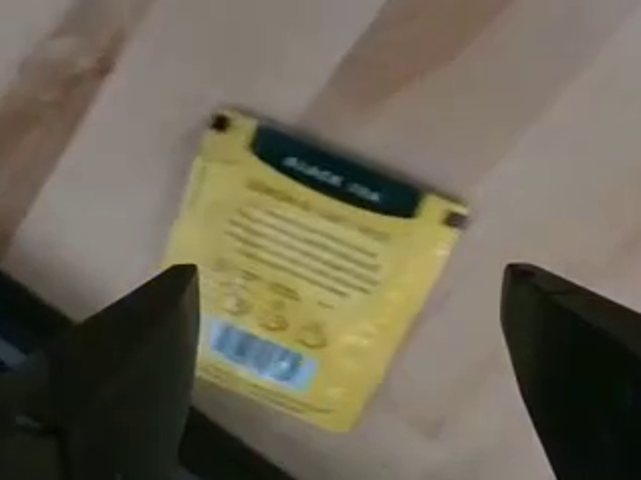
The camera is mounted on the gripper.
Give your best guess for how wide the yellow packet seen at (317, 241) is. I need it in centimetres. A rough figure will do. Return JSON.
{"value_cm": 6}
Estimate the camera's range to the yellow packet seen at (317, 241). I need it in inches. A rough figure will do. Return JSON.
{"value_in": 6}
